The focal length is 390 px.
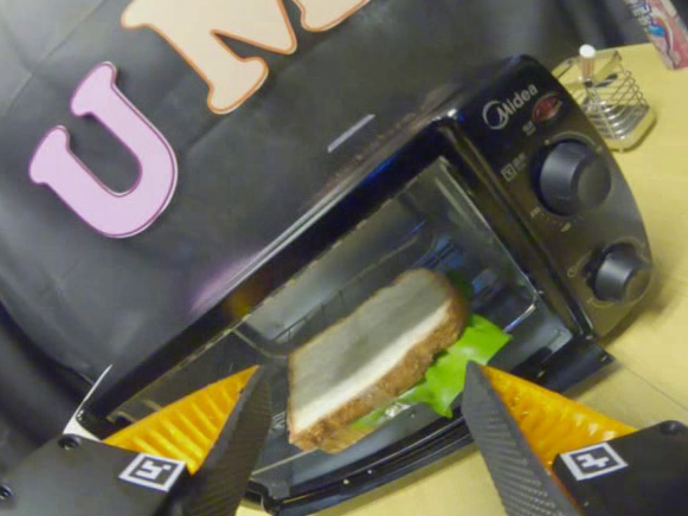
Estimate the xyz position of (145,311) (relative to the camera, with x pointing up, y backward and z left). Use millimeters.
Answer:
(-131, -694, 393)

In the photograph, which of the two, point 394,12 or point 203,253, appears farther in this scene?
point 203,253

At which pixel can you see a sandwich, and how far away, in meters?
(378, 354), 0.176 meters

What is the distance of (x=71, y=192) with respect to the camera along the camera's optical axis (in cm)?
58.5

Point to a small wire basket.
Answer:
[617,98]

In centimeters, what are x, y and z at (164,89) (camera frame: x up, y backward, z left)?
(30.4, -52.7, 30.0)

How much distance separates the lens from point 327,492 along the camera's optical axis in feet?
0.711

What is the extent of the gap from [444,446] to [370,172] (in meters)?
0.181

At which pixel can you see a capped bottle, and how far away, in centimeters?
[654,13], 25.7 centimeters

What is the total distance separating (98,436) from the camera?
171 millimetres

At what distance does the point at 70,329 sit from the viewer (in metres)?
0.702

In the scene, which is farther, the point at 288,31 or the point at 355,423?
the point at 288,31

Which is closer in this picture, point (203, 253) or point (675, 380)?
point (675, 380)

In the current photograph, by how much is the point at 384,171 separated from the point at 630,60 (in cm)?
59.8

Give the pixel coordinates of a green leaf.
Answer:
[460,368]

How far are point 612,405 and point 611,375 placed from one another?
23mm

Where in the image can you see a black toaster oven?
[429,250]

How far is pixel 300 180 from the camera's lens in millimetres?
612

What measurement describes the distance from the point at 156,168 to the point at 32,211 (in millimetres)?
328

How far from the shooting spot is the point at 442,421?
205mm

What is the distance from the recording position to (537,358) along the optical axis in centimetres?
20.2

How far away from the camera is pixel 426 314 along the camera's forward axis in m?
0.173
